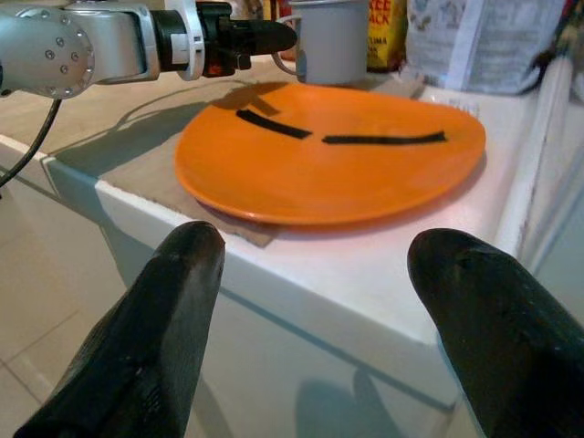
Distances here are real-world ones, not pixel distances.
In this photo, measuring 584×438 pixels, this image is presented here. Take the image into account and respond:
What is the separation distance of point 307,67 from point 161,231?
26.1 cm

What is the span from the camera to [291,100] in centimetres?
35.1

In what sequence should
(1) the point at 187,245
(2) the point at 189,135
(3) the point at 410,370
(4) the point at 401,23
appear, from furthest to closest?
(4) the point at 401,23
(2) the point at 189,135
(3) the point at 410,370
(1) the point at 187,245

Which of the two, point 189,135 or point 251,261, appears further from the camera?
point 189,135

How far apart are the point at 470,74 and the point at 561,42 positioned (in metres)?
0.082

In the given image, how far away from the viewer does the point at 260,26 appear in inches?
12.55

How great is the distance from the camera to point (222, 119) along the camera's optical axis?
316mm

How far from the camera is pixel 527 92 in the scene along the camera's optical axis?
382mm

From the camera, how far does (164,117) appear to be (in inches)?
14.01

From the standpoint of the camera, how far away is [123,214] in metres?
0.244

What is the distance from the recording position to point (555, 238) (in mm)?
89

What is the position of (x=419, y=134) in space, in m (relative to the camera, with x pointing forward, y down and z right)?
(0.282, -0.062, 0.096)

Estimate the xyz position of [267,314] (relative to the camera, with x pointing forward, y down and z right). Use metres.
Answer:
(0.206, 0.055, -0.014)

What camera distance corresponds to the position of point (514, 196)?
0.179 meters

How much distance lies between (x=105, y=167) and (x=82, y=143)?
0.057 metres

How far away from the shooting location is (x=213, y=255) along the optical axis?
9.3cm

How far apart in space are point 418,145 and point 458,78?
18.9cm

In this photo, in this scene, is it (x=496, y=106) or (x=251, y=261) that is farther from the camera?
(x=496, y=106)

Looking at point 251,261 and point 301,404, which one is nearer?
point 251,261

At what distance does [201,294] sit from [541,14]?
413mm

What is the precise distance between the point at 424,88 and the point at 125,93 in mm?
339

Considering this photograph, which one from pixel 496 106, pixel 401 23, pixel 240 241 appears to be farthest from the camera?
pixel 401 23

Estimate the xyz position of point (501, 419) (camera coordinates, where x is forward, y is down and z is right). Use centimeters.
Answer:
(6.8, 3.8, 3.9)
